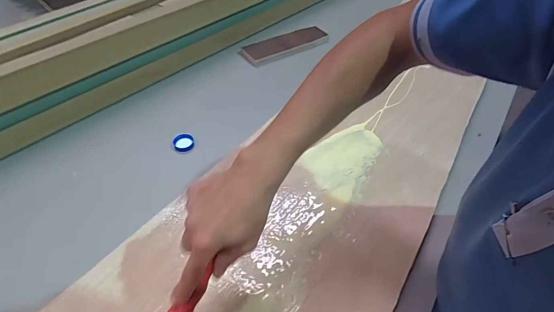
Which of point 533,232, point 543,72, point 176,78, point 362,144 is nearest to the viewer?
point 533,232

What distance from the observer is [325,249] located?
1.592 ft

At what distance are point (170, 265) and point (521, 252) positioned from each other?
410 millimetres

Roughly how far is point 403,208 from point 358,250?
4.51 inches

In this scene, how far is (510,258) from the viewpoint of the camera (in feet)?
0.874

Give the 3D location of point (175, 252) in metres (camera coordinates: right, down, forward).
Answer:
(-0.150, 0.142, 0.471)

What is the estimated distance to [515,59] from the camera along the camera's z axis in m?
0.287

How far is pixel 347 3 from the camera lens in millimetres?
1256

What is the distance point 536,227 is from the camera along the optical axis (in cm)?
23.4

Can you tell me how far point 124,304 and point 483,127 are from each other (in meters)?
0.748

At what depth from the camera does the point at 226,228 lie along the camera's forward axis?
1.024 feet

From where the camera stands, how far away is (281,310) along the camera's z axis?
41.9 cm

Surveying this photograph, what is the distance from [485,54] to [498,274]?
20.1 cm

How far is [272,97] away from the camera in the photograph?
0.889 metres

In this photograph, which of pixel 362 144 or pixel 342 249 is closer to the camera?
pixel 342 249

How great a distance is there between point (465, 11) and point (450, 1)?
0.022 meters

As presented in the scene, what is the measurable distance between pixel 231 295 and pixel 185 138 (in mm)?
332

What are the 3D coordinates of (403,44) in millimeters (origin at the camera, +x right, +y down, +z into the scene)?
(136, -120, 342)

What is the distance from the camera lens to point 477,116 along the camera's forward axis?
2.270 ft

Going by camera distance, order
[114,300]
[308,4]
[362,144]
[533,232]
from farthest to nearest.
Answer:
[308,4]
[362,144]
[114,300]
[533,232]

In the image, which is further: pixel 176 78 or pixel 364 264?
pixel 176 78

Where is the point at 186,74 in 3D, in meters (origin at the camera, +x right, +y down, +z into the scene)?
(-0.227, -0.206, 0.800)

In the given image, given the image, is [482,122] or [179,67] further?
[179,67]
